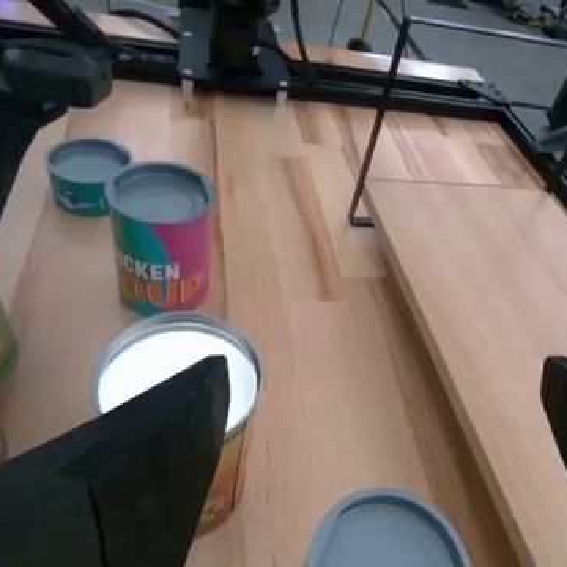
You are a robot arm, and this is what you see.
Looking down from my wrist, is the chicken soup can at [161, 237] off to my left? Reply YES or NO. YES
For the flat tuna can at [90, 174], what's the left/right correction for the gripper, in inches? About 8.4 in to the left.
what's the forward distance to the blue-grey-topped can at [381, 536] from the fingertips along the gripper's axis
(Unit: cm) Approx. 5.7 cm.
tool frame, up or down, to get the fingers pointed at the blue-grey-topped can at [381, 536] You'd move down.
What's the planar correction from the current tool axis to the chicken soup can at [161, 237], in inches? You'd move 4.8 in to the left and 0.9 in down.
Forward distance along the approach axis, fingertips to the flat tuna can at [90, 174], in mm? Still 310 mm.
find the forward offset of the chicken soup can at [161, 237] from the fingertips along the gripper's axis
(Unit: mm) About 202 mm along the axis.
